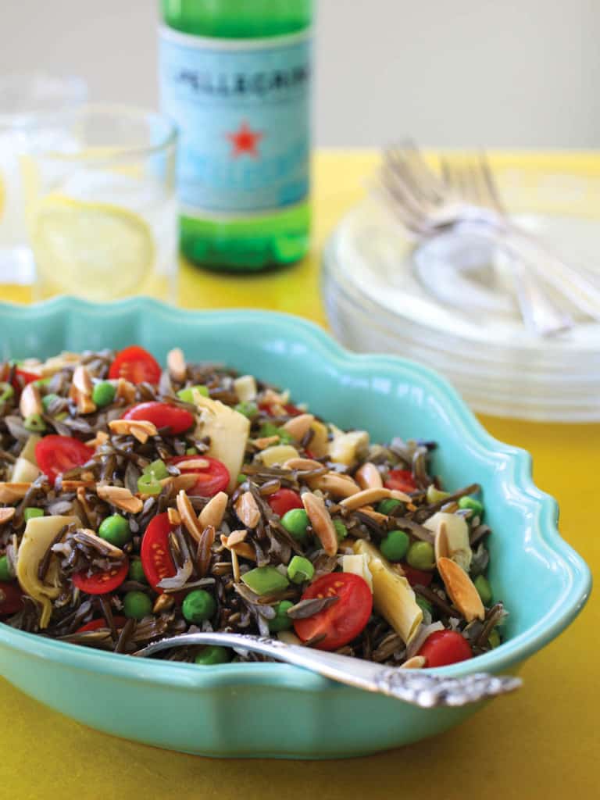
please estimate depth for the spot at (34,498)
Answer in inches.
23.0

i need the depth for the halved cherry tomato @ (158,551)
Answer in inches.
21.9

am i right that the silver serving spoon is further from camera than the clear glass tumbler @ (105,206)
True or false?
False.

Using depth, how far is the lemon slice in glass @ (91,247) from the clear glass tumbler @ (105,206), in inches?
0.8

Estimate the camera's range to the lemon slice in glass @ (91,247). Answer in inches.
30.9

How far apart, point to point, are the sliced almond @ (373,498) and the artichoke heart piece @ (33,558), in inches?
4.7

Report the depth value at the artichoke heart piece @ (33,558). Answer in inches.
21.9

